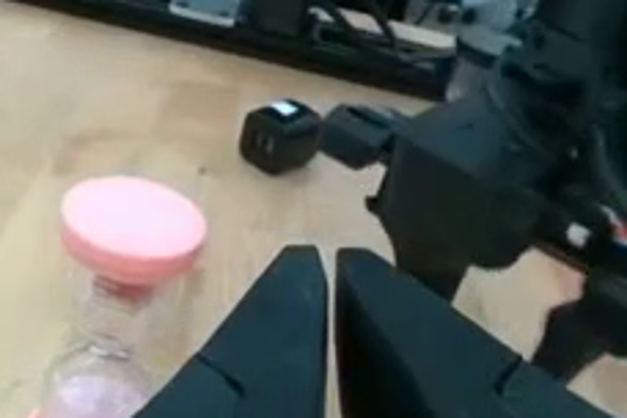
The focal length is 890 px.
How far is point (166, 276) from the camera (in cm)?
25.5
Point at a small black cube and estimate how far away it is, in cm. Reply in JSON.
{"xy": [281, 127], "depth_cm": 51.0}
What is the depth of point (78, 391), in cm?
29.3
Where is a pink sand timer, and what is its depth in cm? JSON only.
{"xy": [130, 221], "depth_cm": 26.5}
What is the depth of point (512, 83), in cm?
30.6
